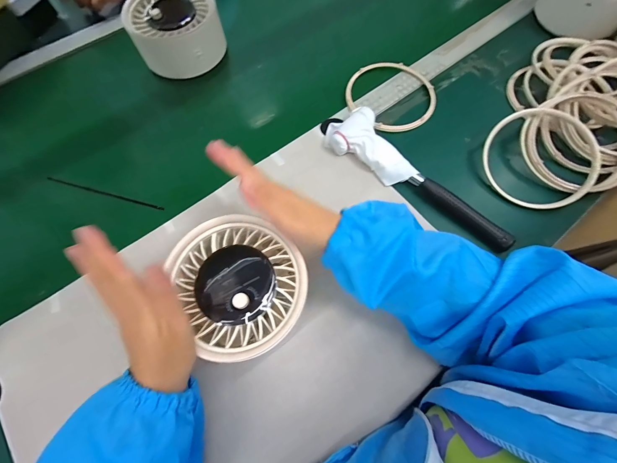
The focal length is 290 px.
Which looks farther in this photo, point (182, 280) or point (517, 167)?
point (517, 167)

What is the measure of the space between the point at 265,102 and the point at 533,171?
819 mm

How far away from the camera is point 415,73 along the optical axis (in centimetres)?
46.9

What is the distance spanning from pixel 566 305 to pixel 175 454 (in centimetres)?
31.5

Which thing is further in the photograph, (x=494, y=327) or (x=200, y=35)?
(x=200, y=35)

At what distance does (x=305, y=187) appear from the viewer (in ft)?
1.32

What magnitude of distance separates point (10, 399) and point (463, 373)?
1.506 feet

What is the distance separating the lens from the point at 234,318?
0.27 metres

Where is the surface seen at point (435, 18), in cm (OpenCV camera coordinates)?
(33.4, -56.0, 75.2)

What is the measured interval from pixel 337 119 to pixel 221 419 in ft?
1.34

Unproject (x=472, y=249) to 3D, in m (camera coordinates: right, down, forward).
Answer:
(0.154, 0.017, 0.268)

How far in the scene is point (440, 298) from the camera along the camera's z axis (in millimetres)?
268

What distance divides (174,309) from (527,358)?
0.912 ft

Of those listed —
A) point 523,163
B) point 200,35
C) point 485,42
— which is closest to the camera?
point 523,163

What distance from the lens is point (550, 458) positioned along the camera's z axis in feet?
0.49

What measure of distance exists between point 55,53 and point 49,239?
1.245 ft

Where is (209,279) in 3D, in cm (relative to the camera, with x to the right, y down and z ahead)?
(-9.6, 4.6, 27.8)

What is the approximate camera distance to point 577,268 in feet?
0.75

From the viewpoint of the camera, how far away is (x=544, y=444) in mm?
156

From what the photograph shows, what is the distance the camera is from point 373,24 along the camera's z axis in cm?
81.3

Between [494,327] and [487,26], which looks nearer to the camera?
[494,327]

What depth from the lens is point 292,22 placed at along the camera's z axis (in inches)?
33.54

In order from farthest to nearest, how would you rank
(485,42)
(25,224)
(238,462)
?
1. (25,224)
2. (485,42)
3. (238,462)
